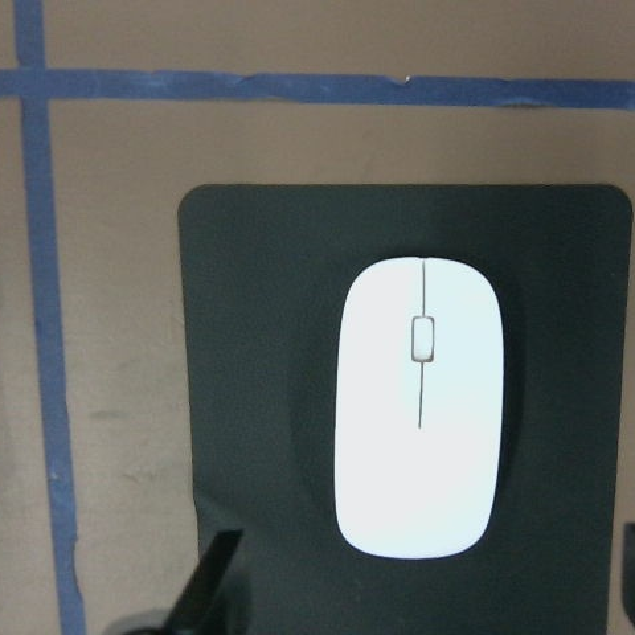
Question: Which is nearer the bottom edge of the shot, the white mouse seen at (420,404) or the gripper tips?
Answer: The gripper tips

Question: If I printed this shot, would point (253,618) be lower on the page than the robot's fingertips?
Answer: Yep

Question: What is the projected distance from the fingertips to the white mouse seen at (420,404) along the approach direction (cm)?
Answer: 5.7 cm

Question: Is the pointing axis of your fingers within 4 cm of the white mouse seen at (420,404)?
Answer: Yep

